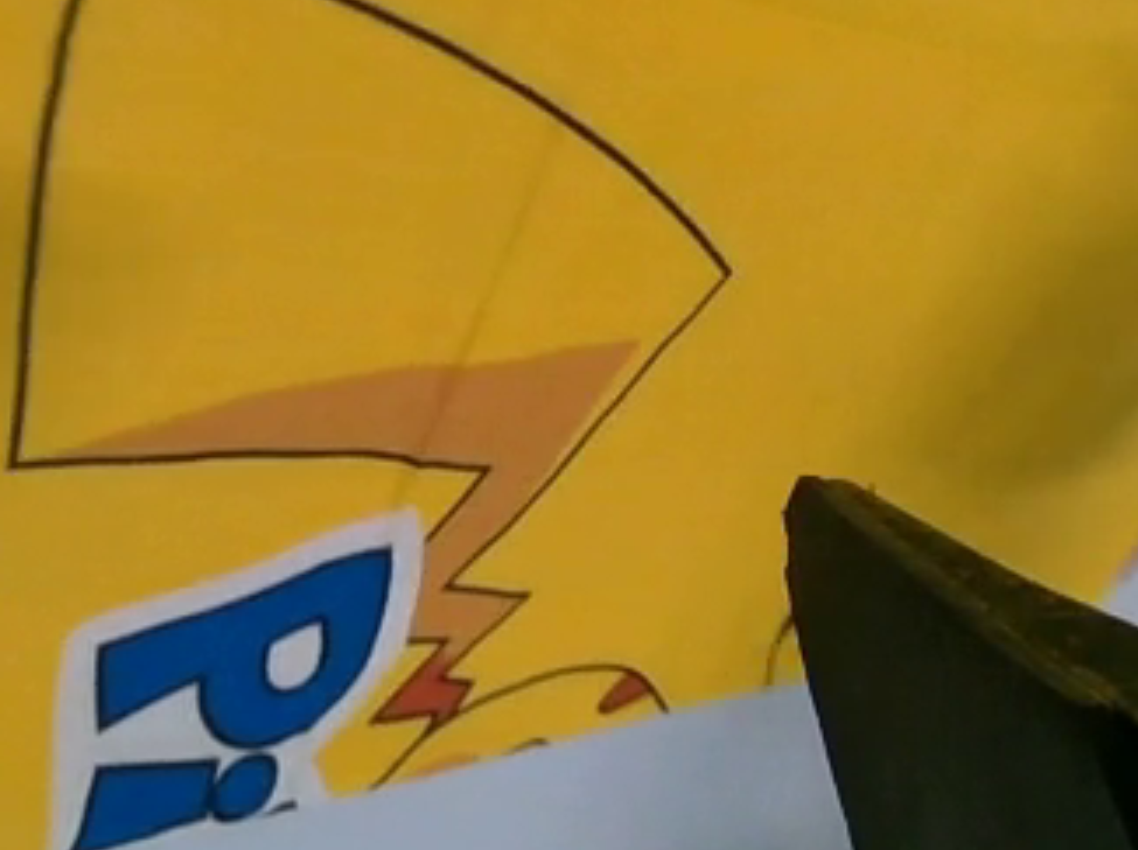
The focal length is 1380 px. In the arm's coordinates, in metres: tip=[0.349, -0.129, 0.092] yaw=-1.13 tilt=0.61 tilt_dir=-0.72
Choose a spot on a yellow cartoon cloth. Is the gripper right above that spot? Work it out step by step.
Yellow cartoon cloth: at (365, 54)
Where the gripper would land: (103, 199)
Gap right in the picture ~ 0.045 m
Gap up in the picture ~ 0.011 m
Picture right, in the arm's axes = (cos(yaw), sin(yaw)) = (cos(-1.13), sin(-1.13)) = (0.427, -0.904)
Picture up, in the arm's axes = (-sin(yaw), cos(yaw)) = (0.904, 0.427)
Move = gap right * picture right + gap up * picture up = 0.045 * (0.427, -0.904) + 0.011 * (0.904, 0.427) = (0.029, -0.036) m
Goal = tip + move = (0.349, -0.129) + (0.029, -0.036) = (0.378, -0.165) m
Distance to move = sqrt(0.029**2 + (-0.036)**2) = 0.046 m
Lined up (within 0.02 m)? 0.046 >= 0.02, so no
